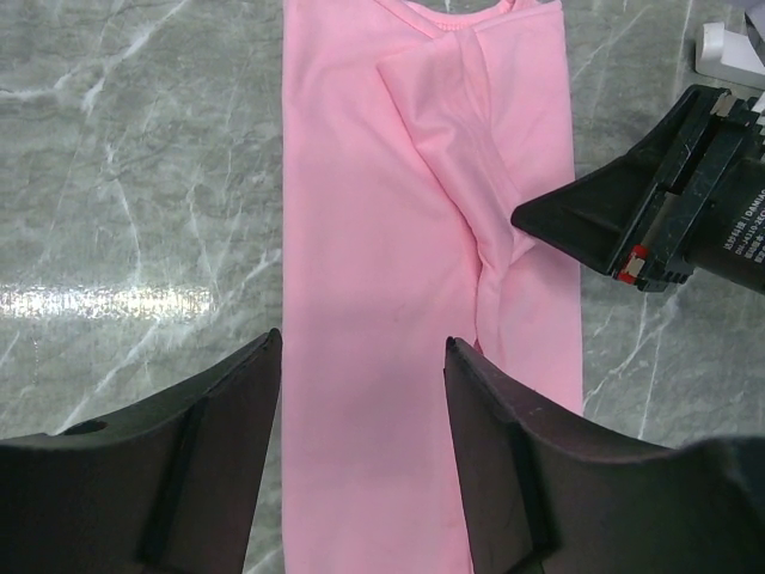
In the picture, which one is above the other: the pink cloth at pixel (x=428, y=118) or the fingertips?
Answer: the pink cloth at pixel (x=428, y=118)
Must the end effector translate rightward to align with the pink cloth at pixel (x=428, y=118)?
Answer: yes
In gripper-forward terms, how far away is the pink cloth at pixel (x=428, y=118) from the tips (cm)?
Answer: 19.7
